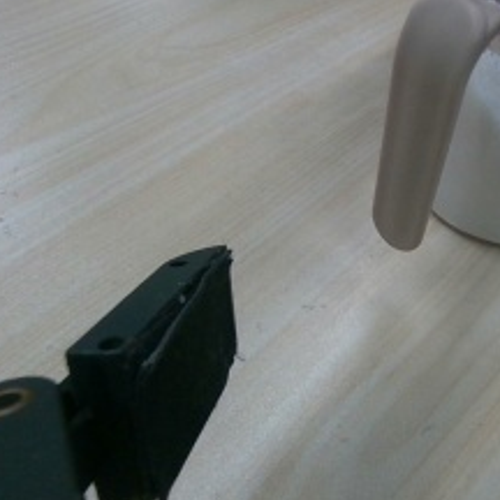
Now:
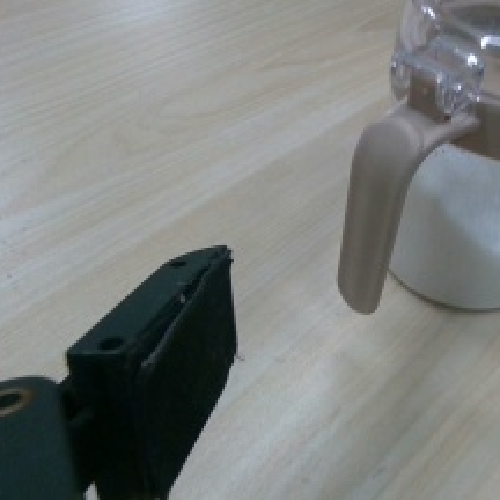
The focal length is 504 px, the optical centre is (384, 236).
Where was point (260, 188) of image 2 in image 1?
[277, 121]
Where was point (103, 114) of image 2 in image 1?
[99, 46]
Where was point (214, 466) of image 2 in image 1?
[238, 425]
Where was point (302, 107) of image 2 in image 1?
[318, 35]
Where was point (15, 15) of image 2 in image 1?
out of view
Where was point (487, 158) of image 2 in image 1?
out of view
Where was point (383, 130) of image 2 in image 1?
[436, 8]
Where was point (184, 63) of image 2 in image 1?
out of view
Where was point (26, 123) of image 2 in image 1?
[15, 57]
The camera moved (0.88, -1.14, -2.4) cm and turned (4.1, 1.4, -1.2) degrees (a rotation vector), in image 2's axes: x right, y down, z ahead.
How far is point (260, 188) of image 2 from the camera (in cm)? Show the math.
In image 1: (277, 121)
Lens distortion: small
With the camera's turn undone = (277, 121) rotated by (-4.1, -1.4, 1.2) degrees = (268, 156)
Disparity in y = 156 - 188 = -32 px
Pixels from centre = 156 - 236 = -80 px
Depth = (focal length * move down - pixels from centre * move ahead) / disparity = (504 * (-1.14) - (-80) * (-2.4)) / (-32) = (-574.56 - 192) / (-32) = -766.56 / (-32) = 24.0 cm
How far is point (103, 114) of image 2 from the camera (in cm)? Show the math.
In image 1: (99, 46)
Lens distortion: small
With the camera's turn undone = (99, 46) rotated by (-4.1, -1.4, 1.2) degrees = (93, 78)
Disparity in y = 78 - 114 = -36 px
Pixels from centre = 78 - 236 = -158 px
Depth = (focal length * move down - pixels from centre * move ahead) / disparity = (504 * (-1.14) - (-158) * (-2.4)) / (-36) = (-574.56 - 379.2) / (-36) = -953.76 / (-36) = 26.5 cm
